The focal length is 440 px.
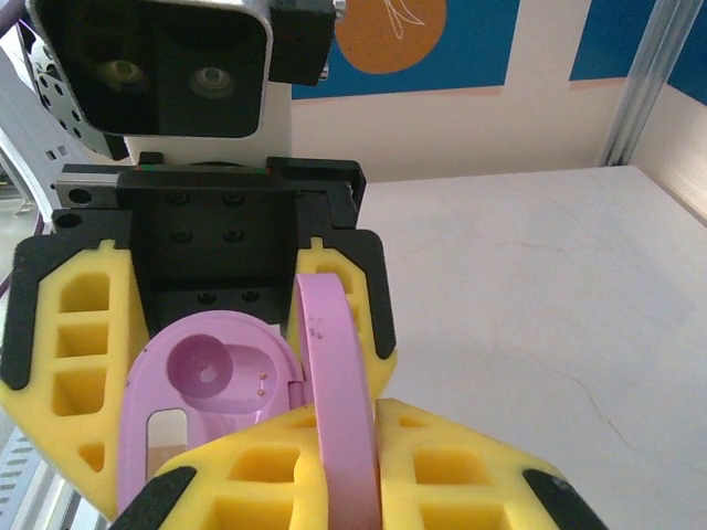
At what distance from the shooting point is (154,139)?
0.439 ft

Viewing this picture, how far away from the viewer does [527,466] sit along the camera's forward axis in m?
0.064

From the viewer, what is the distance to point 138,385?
94mm

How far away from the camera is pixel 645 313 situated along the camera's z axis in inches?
19.72

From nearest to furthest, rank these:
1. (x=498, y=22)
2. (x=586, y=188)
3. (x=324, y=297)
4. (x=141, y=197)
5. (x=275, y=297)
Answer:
(x=324, y=297)
(x=141, y=197)
(x=275, y=297)
(x=498, y=22)
(x=586, y=188)

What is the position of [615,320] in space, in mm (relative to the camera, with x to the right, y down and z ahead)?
(304, 64, 494)

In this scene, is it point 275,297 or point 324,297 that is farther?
point 275,297

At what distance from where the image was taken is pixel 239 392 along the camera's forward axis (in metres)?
0.101

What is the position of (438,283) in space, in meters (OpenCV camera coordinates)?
(0.109, 0.023, 0.548)

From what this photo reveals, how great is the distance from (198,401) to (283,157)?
3.46 inches

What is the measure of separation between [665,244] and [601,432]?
1.089ft

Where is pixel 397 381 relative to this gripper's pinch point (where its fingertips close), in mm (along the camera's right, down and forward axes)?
(46, 86, 351)

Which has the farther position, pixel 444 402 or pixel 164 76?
pixel 444 402

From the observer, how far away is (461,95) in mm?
701

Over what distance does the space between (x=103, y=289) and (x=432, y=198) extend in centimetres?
62.2

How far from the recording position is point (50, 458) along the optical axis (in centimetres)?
9.1

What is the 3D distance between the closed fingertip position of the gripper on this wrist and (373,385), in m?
0.022

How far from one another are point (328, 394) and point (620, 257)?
2.034 ft

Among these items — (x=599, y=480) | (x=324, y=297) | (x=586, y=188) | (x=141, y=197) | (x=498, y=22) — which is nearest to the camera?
(x=324, y=297)

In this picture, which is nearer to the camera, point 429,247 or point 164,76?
point 164,76

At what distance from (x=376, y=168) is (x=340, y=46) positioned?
0.697ft

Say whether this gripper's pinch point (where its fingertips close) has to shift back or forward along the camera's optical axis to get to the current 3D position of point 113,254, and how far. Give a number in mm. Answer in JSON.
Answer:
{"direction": "forward", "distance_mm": 18}

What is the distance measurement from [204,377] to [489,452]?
6.6 cm

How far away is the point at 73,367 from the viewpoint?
9.8 cm

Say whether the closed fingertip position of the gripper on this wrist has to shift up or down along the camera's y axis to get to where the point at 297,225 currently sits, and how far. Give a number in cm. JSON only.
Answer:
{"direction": "up", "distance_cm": 4.6}

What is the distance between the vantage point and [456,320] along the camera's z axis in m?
0.502

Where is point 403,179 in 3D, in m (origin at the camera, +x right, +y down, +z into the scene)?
(0.096, -0.157, 0.795)
